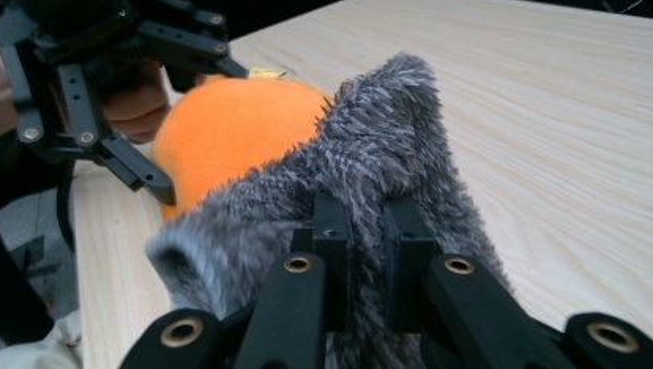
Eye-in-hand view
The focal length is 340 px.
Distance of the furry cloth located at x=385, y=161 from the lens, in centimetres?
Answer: 8.8 centimetres
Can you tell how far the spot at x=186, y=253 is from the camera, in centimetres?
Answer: 8.8 centimetres
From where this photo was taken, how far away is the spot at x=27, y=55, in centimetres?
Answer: 16.3 centimetres
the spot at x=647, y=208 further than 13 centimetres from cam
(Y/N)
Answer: Y
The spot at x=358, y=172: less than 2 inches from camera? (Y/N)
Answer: N
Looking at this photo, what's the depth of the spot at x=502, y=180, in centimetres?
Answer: 23.8 centimetres
